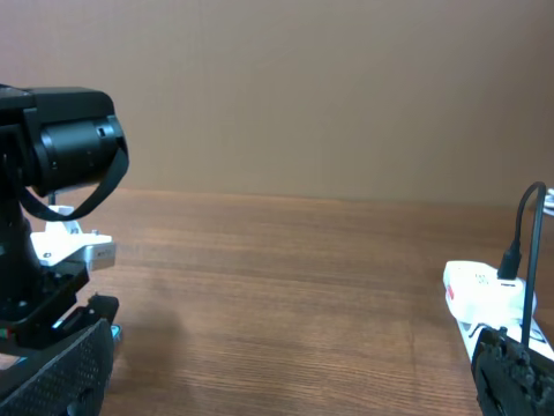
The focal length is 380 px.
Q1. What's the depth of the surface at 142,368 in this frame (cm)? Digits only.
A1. 32.5

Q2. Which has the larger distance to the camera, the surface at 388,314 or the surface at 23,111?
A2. surface at 388,314

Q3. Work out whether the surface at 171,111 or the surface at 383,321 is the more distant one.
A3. surface at 171,111

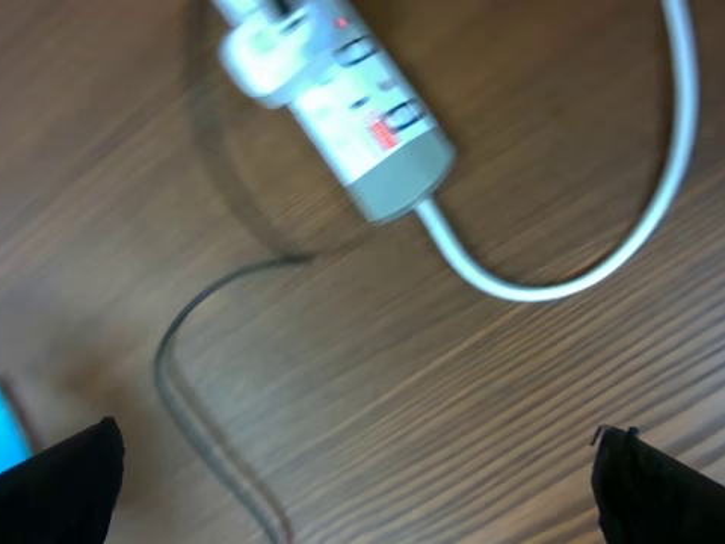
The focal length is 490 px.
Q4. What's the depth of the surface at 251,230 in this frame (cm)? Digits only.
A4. 35.8

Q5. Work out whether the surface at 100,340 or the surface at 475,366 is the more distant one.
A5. surface at 100,340

